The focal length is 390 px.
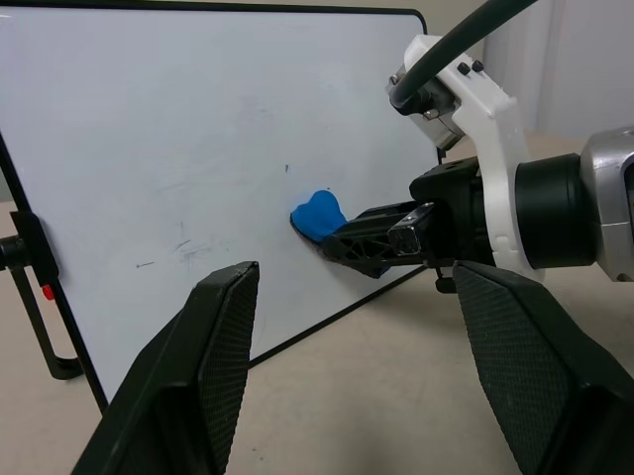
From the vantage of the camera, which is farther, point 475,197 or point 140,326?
point 140,326

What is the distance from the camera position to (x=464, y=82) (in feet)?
0.493

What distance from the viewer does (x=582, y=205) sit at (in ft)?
0.477

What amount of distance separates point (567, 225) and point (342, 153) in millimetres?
147

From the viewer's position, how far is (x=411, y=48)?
0.494 feet

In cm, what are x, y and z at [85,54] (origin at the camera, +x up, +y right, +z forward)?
(8.2, -10.3, 17.2)

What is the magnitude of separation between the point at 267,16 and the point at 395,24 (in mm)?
109

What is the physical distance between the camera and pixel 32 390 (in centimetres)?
23.0

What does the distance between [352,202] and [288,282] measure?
72 mm

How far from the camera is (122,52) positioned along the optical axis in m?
0.180

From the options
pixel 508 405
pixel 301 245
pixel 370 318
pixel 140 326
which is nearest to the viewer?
pixel 508 405

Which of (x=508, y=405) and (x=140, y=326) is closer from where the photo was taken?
(x=508, y=405)

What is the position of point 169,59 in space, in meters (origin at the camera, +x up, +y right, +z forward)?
(0.089, -0.073, 0.192)

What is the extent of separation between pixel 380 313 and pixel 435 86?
0.169 m

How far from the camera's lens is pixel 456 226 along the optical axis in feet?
0.569

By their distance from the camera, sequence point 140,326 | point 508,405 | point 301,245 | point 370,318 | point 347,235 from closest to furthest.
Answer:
point 508,405 → point 140,326 → point 347,235 → point 301,245 → point 370,318

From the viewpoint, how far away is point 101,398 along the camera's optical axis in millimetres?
184

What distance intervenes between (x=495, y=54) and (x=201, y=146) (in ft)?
2.994

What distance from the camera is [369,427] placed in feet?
0.641

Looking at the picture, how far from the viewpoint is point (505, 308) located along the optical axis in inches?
3.01

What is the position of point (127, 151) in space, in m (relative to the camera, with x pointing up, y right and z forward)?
(0.041, -0.090, 0.184)

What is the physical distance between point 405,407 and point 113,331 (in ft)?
0.500

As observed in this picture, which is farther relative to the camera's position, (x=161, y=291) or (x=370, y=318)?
(x=370, y=318)
